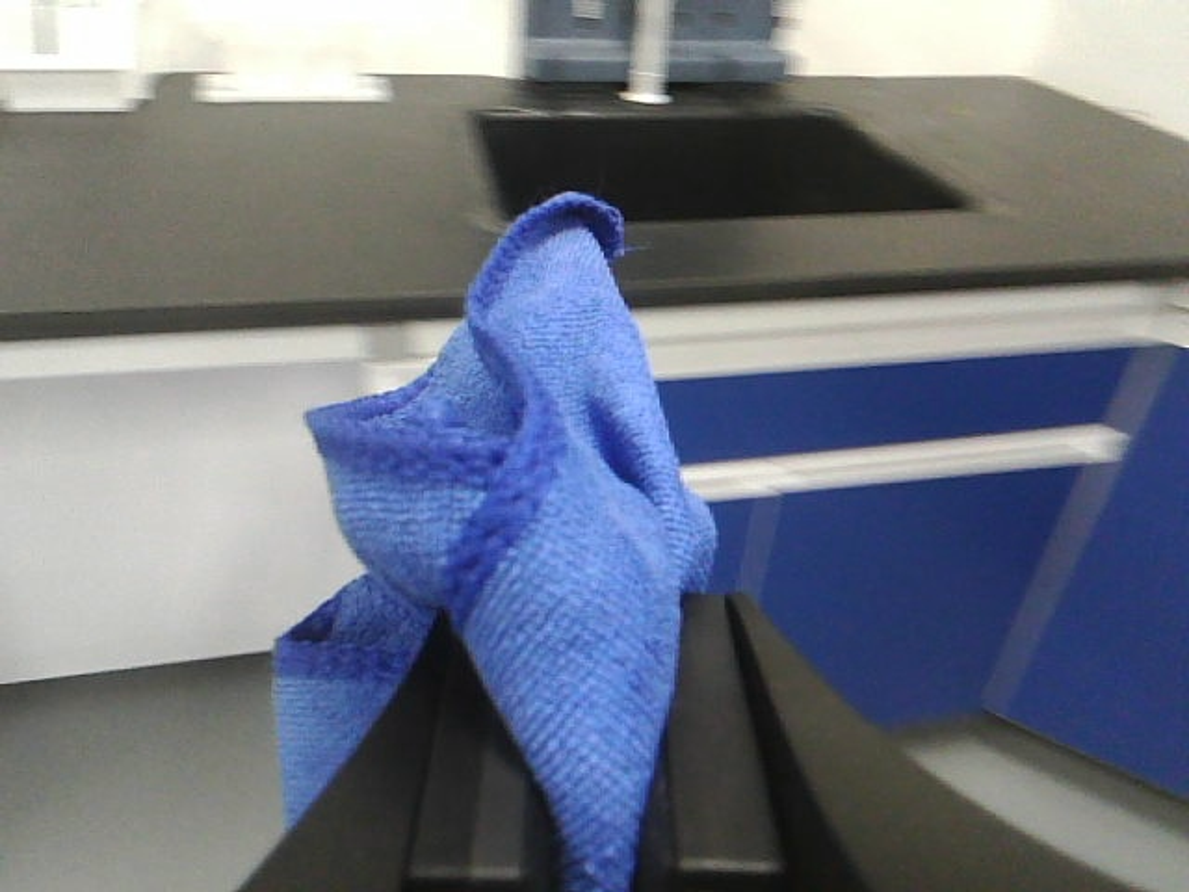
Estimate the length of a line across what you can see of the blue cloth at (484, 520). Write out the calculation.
Physical size ≈ 5.0 cm
Edges: (329, 481), (707, 576)
Size in pixels = √((707 − 329)² + (576 − 481)²) = 390 px
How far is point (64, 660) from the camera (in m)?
1.299
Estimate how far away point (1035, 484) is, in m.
1.050
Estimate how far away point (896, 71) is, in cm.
149.9
